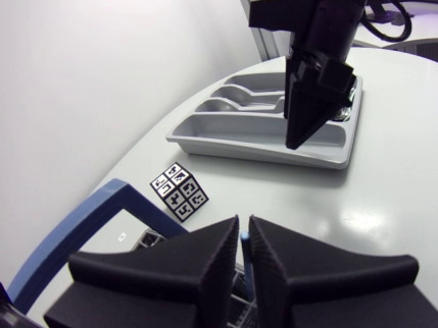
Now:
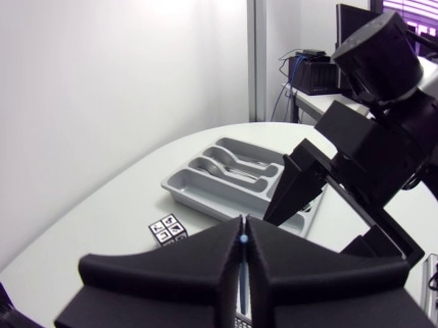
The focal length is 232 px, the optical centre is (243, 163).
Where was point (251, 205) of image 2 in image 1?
[276, 132]
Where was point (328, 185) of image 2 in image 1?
[365, 94]
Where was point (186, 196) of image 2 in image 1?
[195, 140]
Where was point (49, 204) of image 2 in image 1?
[62, 197]
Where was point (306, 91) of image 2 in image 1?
hidden
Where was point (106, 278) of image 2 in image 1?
on the gripper
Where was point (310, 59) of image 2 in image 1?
out of view
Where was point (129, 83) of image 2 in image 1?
[118, 53]
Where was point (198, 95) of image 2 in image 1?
[200, 49]
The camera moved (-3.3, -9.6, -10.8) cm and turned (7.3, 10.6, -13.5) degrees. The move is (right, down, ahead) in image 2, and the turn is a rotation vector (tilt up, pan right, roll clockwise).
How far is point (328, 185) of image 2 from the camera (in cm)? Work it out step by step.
In image 1: (365, 94)
Lens distortion: too large to triangulate
Estimated depth: about 60.3 cm
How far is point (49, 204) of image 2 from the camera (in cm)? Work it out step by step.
In image 1: (62, 197)
Lens distortion: too large to triangulate
Estimated depth: about 48.6 cm
